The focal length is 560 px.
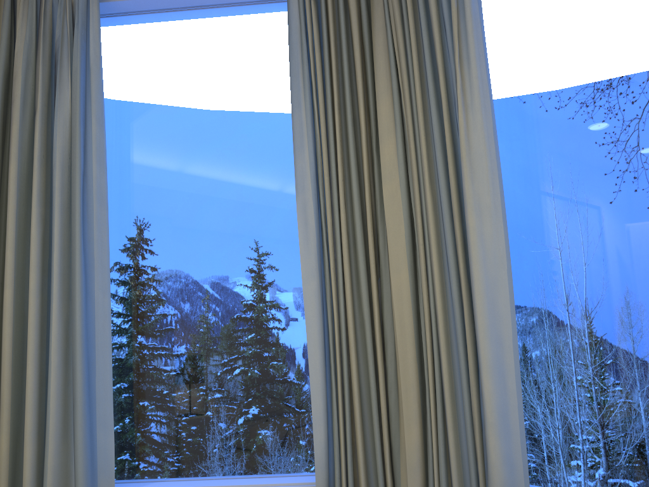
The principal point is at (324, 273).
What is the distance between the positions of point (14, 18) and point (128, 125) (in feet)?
1.46

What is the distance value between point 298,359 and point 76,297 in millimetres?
635

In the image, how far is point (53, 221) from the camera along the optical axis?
155 cm

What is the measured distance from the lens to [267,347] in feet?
5.35

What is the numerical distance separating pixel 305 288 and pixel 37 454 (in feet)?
2.72

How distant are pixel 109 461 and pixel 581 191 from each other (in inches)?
54.5

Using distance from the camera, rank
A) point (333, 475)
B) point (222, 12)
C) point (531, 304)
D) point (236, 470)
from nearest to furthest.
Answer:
point (531, 304), point (333, 475), point (236, 470), point (222, 12)

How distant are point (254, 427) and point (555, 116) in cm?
113

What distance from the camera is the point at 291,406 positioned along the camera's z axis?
1.60 metres

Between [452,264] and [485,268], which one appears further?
[452,264]

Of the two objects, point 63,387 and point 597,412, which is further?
point 63,387

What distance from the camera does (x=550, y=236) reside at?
4.26ft

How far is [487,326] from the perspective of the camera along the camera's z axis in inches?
49.5

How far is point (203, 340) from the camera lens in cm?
165

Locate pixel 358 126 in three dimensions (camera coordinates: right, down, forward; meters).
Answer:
(0.10, -0.42, 1.61)

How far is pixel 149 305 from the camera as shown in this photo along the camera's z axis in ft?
5.48

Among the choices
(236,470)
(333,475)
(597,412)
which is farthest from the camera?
(236,470)

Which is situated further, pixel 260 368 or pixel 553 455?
pixel 260 368

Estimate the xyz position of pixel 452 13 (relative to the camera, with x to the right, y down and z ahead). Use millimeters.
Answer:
(311, -632, 1365)

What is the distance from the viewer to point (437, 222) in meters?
1.42

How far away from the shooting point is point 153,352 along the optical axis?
165 centimetres

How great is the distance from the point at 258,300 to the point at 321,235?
10.6 inches

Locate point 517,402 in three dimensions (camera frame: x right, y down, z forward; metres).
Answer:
(0.43, 0.29, 1.25)
